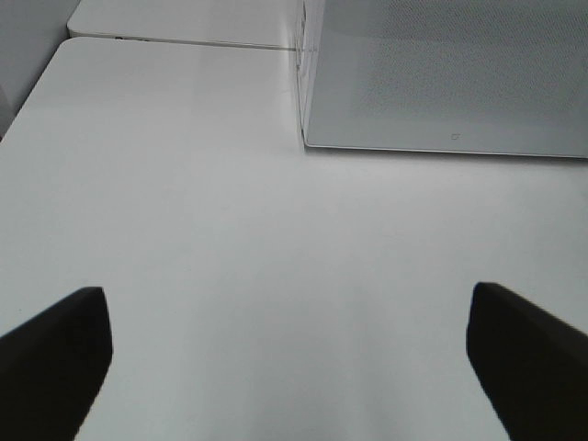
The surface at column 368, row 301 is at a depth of 42 cm.
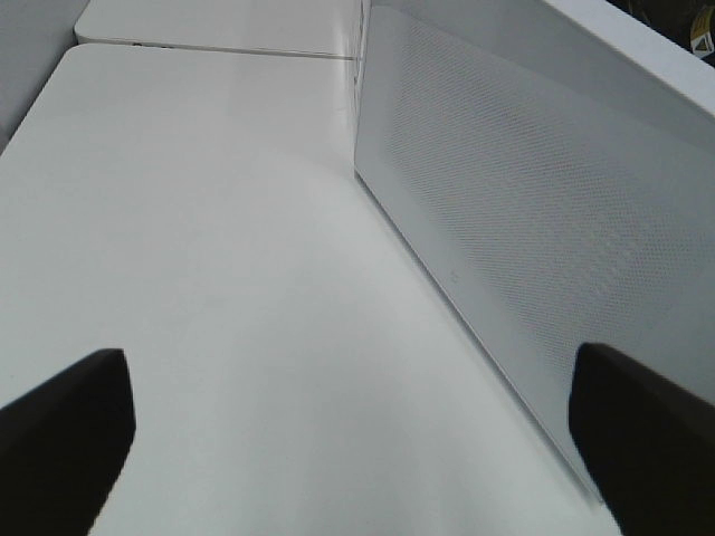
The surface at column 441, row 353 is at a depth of 40 cm.
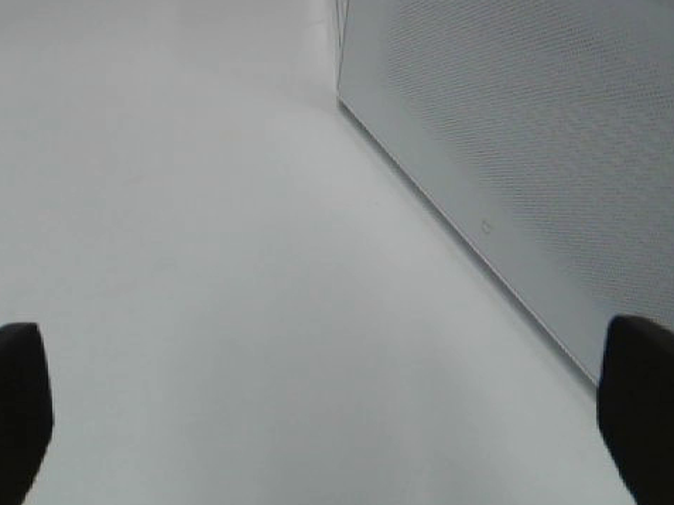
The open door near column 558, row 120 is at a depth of 36 cm.
